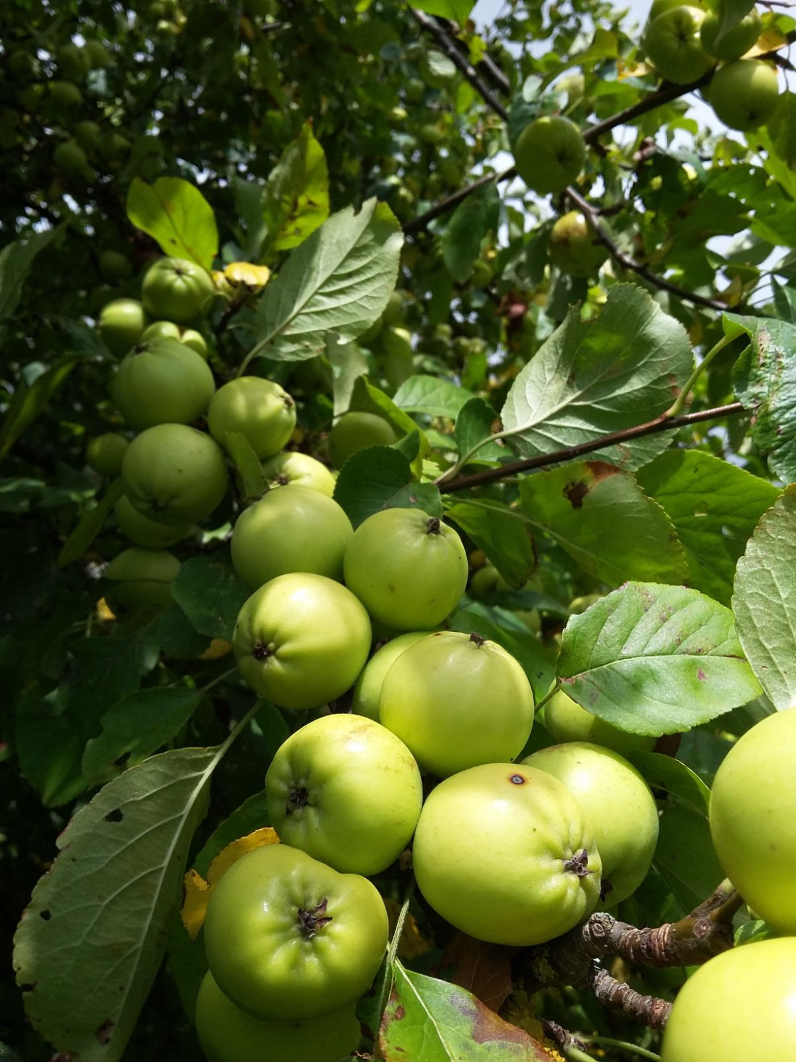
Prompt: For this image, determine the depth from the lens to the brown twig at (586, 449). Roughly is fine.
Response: Somewhere near 42 cm.

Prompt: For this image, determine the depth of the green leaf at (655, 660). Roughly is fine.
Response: Somewhere near 33 cm.

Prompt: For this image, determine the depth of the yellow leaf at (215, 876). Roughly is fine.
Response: Somewhere near 32 cm.

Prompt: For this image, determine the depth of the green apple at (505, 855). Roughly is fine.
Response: Somewhere near 27 cm.

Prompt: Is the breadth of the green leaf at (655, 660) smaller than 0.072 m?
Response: Yep

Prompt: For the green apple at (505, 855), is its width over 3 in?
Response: Nope

